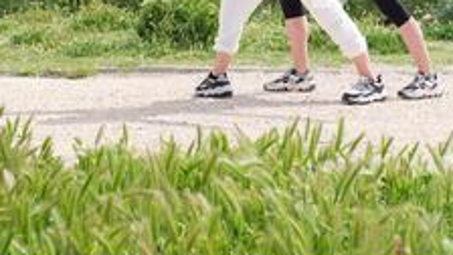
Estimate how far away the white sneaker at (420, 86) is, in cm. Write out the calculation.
Opposite edges: (397, 92), (442, 88)
True span parallel to the image plane ≈ 31.4 cm
Apparent span = sqrt((442 - 397)^2 + (92 - 88)^2) = 45 px
Focal length ≈ 1280 px
Distance = focal length * true span / apparent span = 1280 * 31.4 / 45 = 893.2 cm
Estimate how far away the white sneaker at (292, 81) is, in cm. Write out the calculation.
Opposite edges: (263, 84), (315, 85)
True span parallel to the image plane ≈ 37.9 cm
Apparent span = sqrt((315 - 263)^2 + (85 - 84)^2) = 52 px
Distance = focal length * true span / apparent span = 1280 * 37.9 / 52 = 932.9 cm
